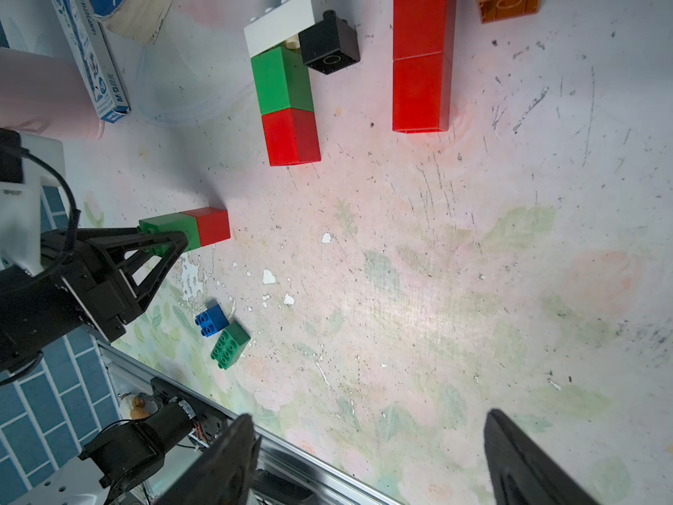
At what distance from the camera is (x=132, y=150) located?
41.3 centimetres

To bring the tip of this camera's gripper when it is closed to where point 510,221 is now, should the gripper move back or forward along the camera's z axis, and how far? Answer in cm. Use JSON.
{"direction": "forward", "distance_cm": 10.6}

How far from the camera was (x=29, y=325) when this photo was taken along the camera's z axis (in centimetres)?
21.2

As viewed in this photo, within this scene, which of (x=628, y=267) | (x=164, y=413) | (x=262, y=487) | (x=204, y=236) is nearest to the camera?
(x=628, y=267)

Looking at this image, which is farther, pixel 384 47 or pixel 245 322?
pixel 245 322

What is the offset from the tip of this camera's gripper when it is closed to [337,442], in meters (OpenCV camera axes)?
(-0.007, 0.179, 0.274)

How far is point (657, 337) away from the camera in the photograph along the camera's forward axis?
17.0cm

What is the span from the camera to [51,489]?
0.374 m

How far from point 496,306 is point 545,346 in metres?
0.046

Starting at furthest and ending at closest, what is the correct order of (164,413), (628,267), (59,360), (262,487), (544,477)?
1. (59,360)
2. (164,413)
3. (262,487)
4. (628,267)
5. (544,477)

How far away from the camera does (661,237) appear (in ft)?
0.517

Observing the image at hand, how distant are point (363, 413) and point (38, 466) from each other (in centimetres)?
72.2

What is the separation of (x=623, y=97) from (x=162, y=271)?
35.6 cm

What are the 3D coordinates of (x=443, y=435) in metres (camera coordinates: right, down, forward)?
(0.111, 0.177, 0.280)

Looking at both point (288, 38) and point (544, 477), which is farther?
point (288, 38)

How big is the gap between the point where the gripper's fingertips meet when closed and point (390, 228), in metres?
0.177

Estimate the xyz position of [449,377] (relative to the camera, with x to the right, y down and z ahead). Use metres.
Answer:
(0.109, 0.112, 0.258)

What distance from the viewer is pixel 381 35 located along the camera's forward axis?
0.214m

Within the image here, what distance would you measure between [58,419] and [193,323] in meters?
0.452

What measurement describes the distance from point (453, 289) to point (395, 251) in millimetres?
59

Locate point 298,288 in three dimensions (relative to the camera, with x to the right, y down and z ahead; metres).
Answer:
(-0.041, 0.039, 0.327)

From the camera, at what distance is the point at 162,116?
364 millimetres

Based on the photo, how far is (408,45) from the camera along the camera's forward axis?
17.7cm

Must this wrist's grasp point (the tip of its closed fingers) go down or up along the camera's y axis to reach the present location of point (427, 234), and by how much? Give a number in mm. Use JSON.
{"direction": "up", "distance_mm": 67}

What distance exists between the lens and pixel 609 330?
18.3 centimetres

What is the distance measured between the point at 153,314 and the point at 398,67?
0.530m

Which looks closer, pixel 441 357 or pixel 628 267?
pixel 628 267
